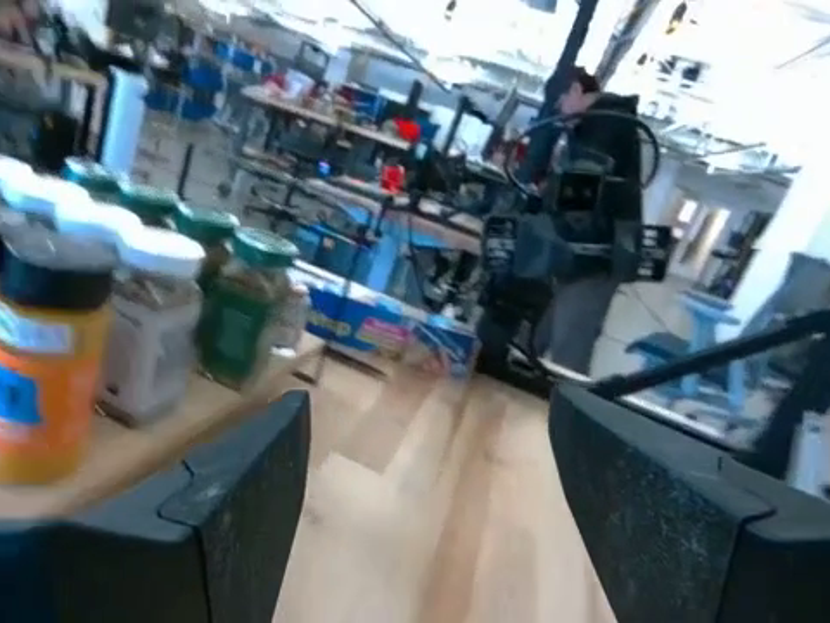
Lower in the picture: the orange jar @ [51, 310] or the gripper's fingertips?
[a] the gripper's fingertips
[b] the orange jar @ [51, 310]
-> a
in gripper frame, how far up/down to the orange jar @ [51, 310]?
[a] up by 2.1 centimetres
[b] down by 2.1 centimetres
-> b
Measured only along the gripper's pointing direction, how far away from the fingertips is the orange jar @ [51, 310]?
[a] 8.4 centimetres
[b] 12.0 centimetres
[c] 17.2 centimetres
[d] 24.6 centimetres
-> b
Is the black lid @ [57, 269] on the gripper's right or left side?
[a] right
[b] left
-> b
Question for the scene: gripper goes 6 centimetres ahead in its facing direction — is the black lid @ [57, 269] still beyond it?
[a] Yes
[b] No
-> a
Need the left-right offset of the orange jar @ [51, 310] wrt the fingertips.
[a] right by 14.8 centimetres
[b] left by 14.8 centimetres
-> b
